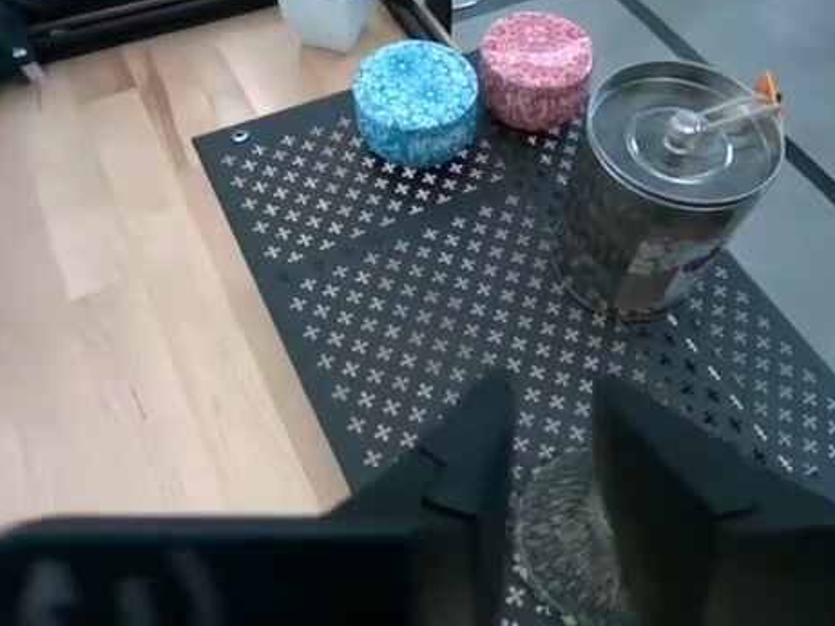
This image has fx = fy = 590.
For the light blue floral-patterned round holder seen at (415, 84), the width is 59 mm.
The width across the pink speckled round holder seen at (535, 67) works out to 58 mm.
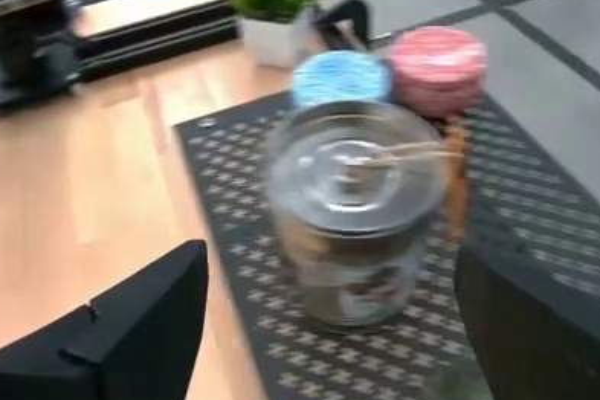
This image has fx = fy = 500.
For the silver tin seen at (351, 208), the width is 61 mm.
